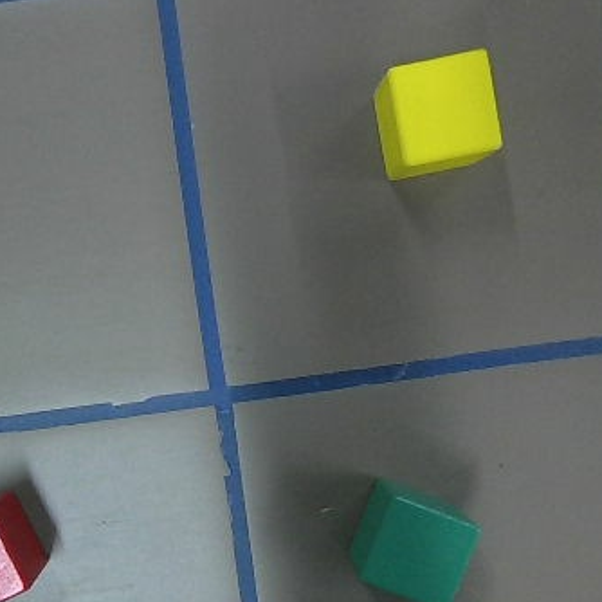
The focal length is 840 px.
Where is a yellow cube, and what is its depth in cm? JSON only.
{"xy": [437, 110], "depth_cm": 41.6}
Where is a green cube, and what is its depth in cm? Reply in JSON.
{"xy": [413, 547], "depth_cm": 43.6}
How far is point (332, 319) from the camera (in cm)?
47.7
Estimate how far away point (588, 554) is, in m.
0.486
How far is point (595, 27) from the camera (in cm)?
45.7
